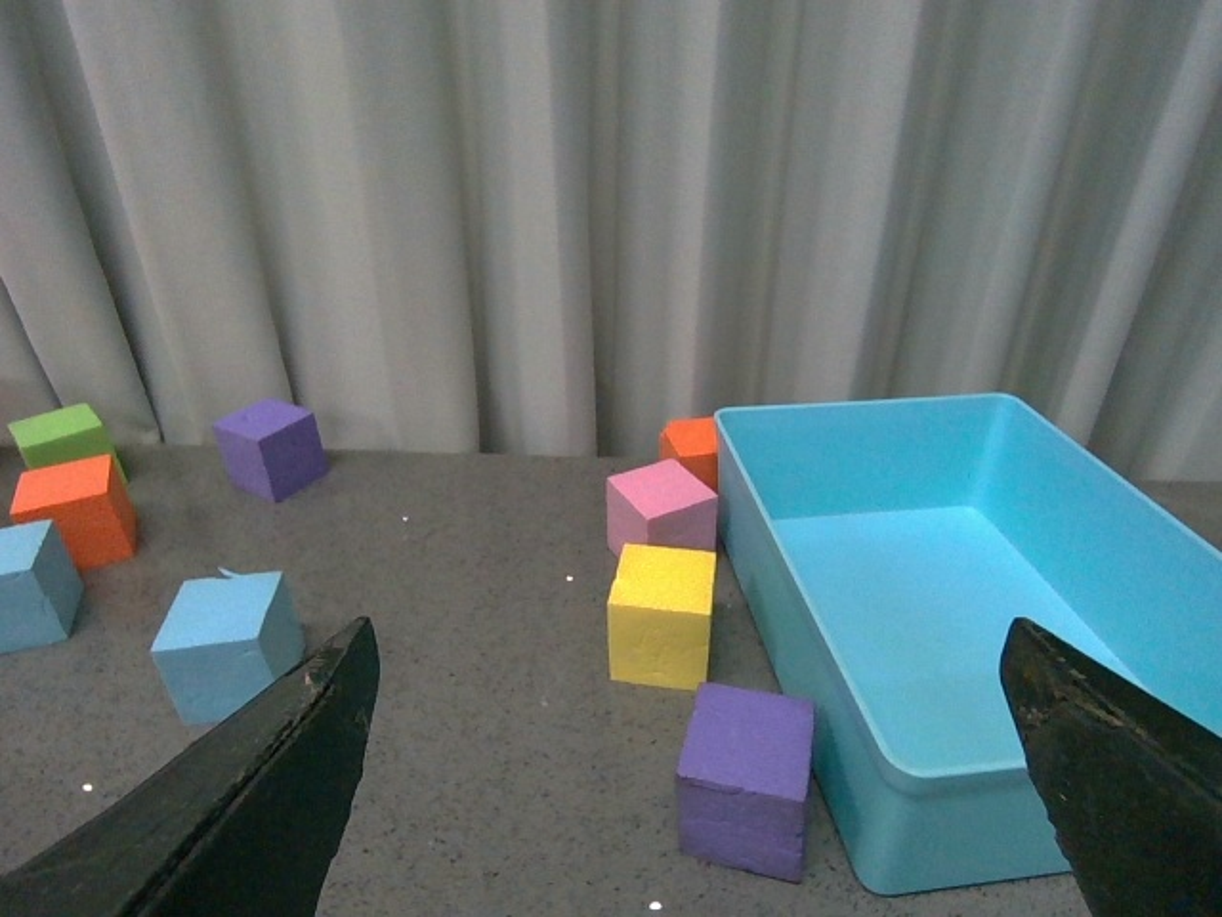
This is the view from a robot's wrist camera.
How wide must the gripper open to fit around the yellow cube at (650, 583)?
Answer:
5.8 cm.
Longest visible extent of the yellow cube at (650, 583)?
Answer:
8.2 cm.
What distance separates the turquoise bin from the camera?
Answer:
35.4 cm.
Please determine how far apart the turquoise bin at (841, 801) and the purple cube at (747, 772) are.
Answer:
5.7 cm.
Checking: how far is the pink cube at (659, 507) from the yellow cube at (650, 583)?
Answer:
8.5 cm.
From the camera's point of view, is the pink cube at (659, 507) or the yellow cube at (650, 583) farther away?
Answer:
The pink cube.
